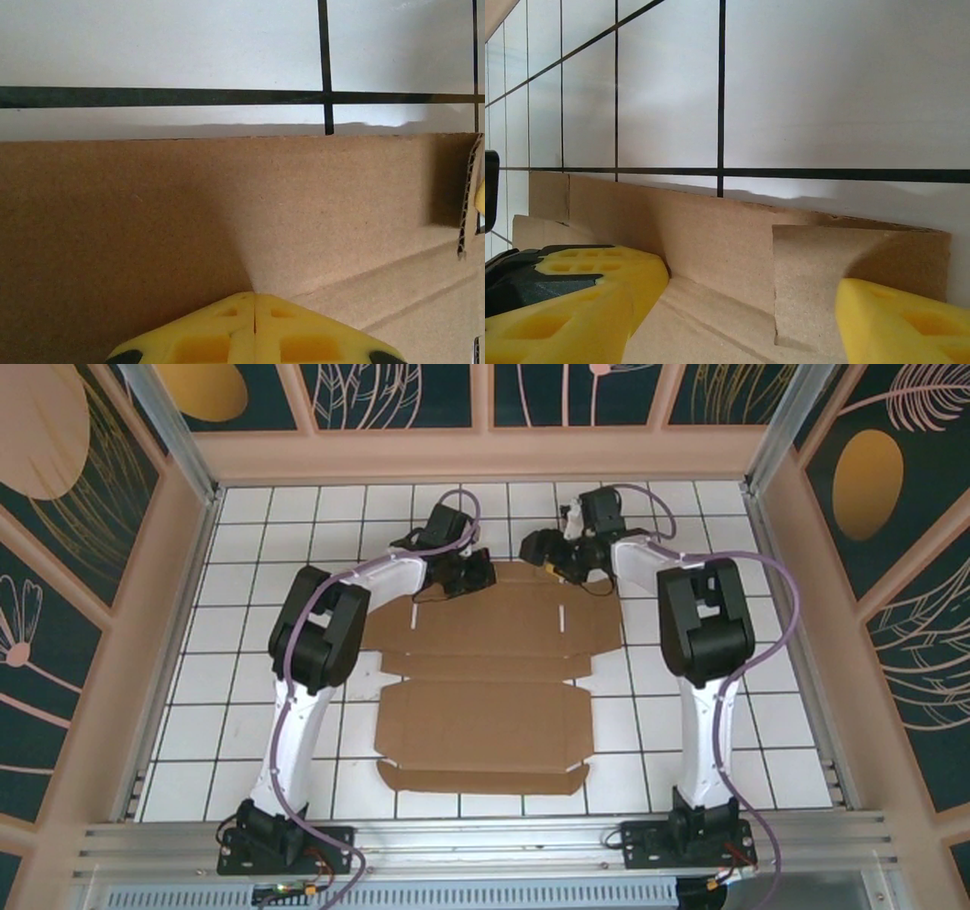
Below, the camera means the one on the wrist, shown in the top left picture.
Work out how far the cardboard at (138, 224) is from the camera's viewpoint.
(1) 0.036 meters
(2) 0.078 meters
2
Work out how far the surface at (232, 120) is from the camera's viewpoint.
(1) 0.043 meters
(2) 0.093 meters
2
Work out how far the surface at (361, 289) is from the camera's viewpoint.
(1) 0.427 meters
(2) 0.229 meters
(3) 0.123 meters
3
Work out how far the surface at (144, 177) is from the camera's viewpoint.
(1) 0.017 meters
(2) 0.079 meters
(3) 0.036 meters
2
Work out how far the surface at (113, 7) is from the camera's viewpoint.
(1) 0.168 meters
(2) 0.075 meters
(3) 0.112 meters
2
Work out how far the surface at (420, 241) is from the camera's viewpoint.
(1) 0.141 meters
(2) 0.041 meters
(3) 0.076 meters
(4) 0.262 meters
1
